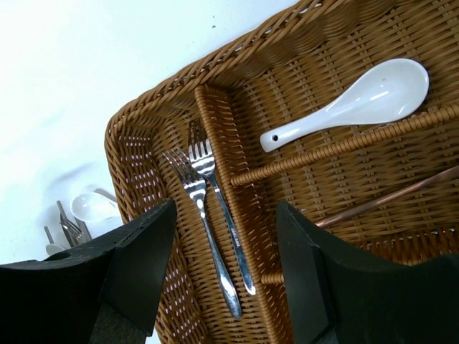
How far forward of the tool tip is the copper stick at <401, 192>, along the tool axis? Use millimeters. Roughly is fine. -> 46 millimetres
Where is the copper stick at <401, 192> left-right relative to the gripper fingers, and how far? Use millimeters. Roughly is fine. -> 135 millimetres right
